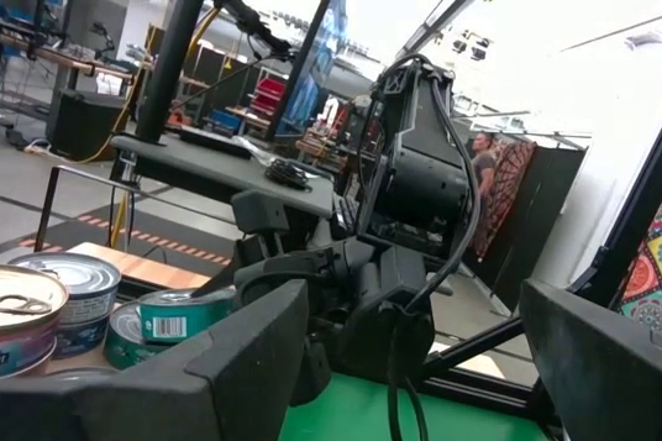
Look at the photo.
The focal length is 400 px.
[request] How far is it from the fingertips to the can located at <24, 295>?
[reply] Roughly 31.4 centimetres.
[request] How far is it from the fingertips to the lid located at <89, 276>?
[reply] Roughly 38.2 centimetres.
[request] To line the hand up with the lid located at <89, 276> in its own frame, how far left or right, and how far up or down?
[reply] 28.1 centimetres to the left, 11.4 centimetres down.
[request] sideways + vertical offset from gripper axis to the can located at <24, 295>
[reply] 26.3 centimetres to the left, 8.7 centimetres down.
